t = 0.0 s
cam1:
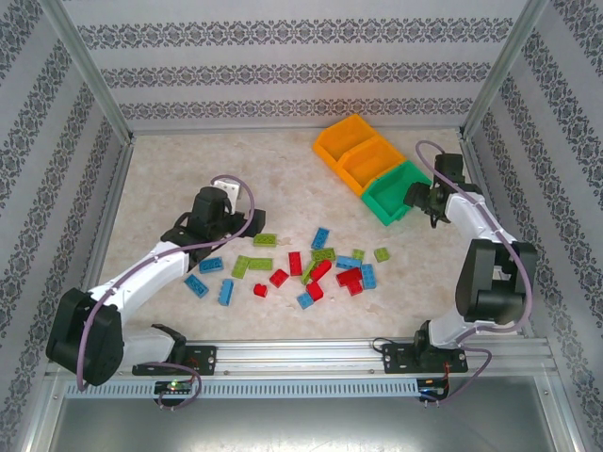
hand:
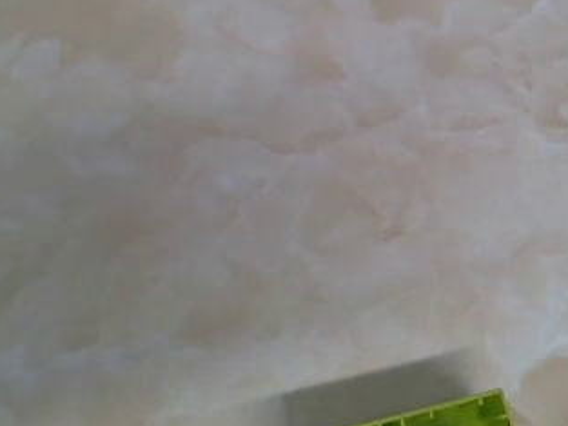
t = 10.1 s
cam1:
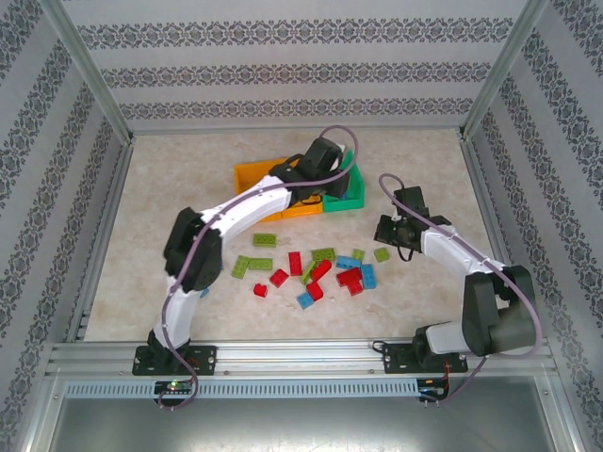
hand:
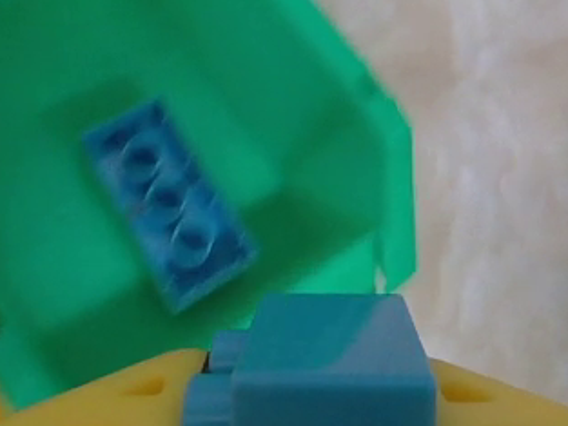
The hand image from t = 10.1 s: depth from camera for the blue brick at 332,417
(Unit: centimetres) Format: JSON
{"result_cm": 6.7}
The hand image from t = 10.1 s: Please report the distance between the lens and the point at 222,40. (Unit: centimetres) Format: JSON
{"result_cm": 24.6}
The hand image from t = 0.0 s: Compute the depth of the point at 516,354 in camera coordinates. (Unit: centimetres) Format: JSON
{"result_cm": 24.9}
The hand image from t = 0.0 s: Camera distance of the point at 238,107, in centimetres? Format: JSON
{"result_cm": 26.8}
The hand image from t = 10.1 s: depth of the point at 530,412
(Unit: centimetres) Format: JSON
{"result_cm": 7.7}
